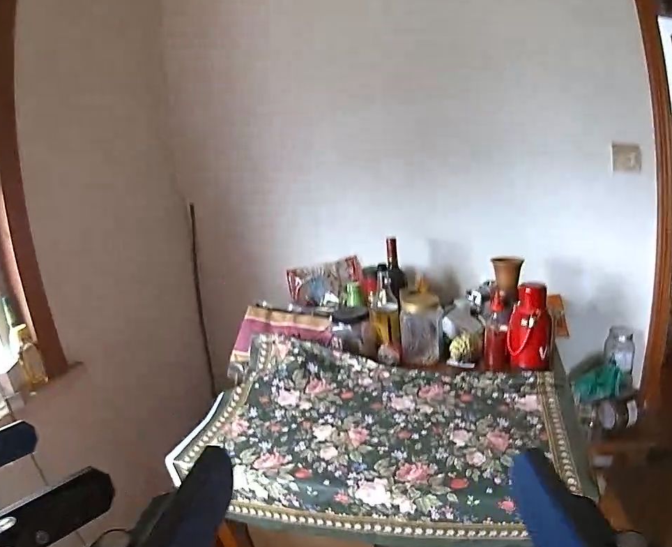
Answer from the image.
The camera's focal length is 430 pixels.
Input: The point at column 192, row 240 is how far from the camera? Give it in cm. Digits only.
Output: 152.8
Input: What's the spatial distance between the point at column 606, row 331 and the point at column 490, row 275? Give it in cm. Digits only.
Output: 41.7
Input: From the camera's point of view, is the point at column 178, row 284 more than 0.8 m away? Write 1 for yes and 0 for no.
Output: 1
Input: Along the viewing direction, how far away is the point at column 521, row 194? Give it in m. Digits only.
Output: 1.134
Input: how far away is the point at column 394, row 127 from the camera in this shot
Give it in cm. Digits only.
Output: 120.8
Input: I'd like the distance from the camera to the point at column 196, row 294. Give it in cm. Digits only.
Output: 152.7
